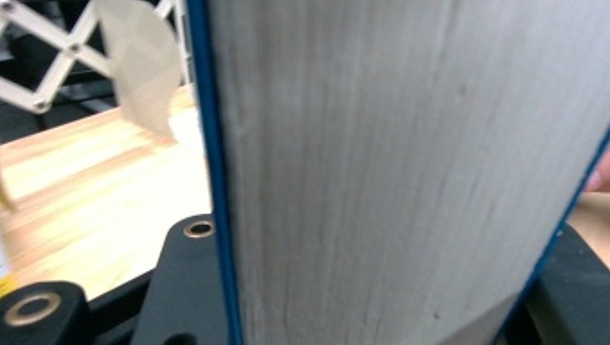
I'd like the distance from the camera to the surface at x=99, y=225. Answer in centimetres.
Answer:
About 32.5 cm
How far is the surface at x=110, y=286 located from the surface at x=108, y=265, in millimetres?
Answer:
About 21 mm
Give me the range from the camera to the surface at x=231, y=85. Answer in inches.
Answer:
About 1.4 in
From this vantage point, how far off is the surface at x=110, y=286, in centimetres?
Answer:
About 27.5 cm
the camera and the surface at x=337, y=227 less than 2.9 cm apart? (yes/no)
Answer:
No
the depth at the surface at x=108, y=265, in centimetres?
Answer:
About 29.1 cm
